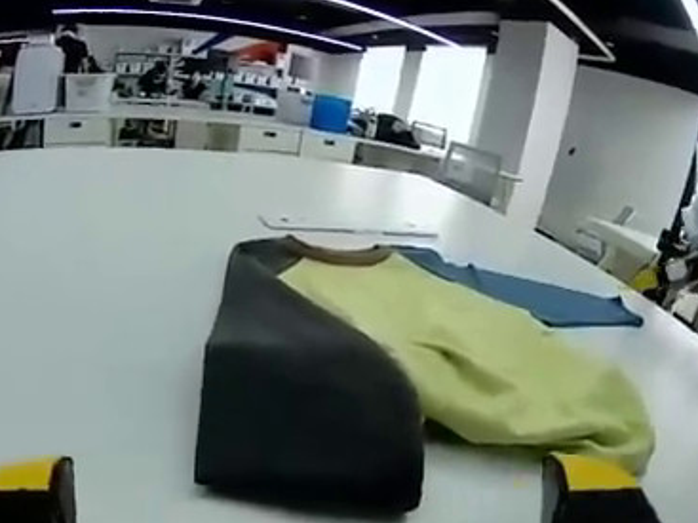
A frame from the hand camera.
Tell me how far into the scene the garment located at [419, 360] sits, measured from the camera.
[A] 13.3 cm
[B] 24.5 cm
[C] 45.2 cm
B
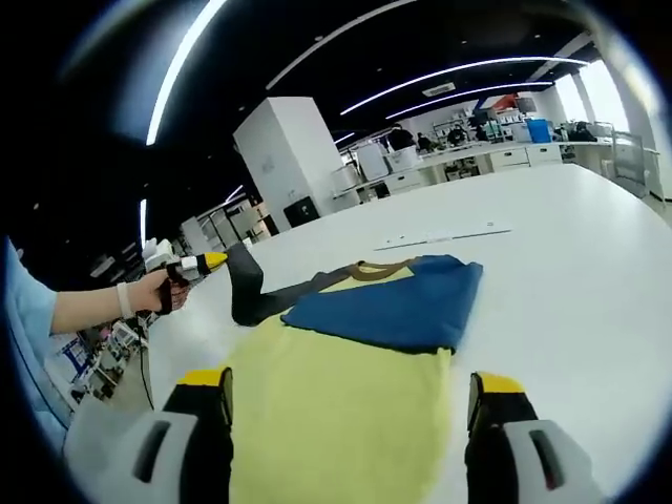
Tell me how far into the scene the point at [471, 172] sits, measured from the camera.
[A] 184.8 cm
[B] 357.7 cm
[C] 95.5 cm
B
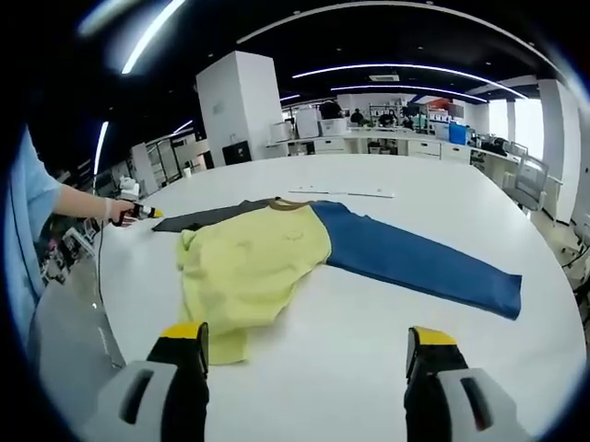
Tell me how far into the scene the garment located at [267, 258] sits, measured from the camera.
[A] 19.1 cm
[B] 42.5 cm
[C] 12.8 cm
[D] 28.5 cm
D
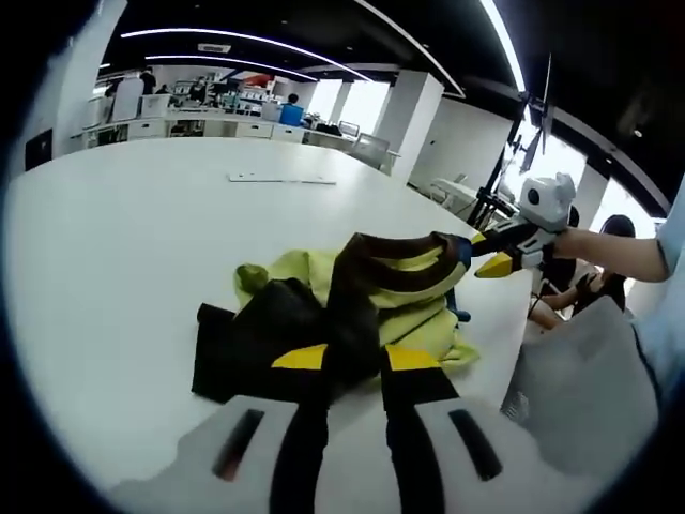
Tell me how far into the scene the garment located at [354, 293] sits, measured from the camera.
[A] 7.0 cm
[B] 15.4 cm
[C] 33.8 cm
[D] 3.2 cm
B
